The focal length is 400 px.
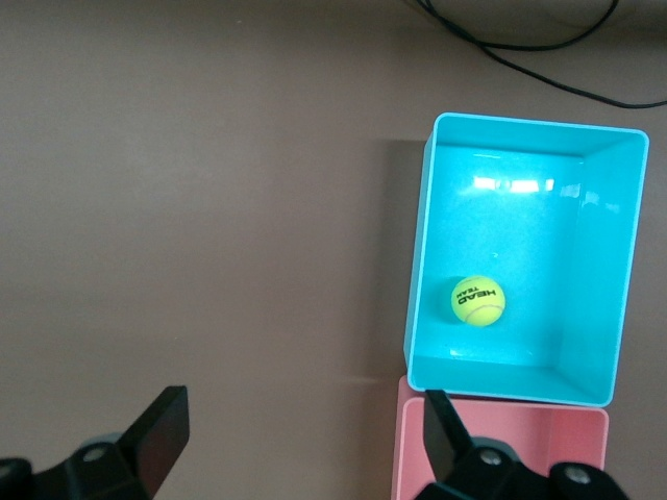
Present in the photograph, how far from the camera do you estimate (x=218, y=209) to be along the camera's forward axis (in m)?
0.563

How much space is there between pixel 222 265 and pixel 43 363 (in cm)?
30.1

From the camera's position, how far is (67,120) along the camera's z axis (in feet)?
1.841

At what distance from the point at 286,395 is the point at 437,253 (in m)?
0.293

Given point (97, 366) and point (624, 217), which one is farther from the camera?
point (97, 366)

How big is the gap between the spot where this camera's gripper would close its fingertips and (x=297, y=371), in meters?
0.425

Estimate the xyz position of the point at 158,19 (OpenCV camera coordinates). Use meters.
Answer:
(-0.244, -0.321, 0.551)

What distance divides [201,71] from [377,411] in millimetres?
537

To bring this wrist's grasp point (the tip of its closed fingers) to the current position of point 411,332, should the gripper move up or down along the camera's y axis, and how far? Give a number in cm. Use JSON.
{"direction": "down", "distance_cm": 3.7}

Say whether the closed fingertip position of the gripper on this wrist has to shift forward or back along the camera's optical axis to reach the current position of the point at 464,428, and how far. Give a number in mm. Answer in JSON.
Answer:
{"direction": "back", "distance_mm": 43}

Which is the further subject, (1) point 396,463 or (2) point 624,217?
(1) point 396,463

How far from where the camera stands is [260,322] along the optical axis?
1.869ft

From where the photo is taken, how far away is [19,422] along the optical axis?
583 mm

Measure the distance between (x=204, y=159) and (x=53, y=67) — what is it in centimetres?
24.8

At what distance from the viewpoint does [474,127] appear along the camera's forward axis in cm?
47.8

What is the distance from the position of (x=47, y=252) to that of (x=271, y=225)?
325 millimetres

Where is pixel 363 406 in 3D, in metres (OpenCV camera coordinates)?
(0.039, 0.221, 0.573)

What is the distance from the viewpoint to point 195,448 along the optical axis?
1.903 feet

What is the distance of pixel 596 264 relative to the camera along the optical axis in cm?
50.8

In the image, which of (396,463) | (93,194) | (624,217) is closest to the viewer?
(624,217)

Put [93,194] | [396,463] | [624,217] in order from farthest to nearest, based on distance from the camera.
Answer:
[93,194], [396,463], [624,217]

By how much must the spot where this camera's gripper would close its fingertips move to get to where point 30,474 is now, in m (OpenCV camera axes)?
(-0.069, -0.001, -0.058)

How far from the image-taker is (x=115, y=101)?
1.831 ft

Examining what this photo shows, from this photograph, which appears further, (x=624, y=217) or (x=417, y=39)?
(x=417, y=39)

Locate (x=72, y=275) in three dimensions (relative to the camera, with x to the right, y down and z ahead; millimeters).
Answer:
(-377, 34, 572)

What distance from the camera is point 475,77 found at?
54.6 cm

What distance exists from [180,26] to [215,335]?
0.433 metres
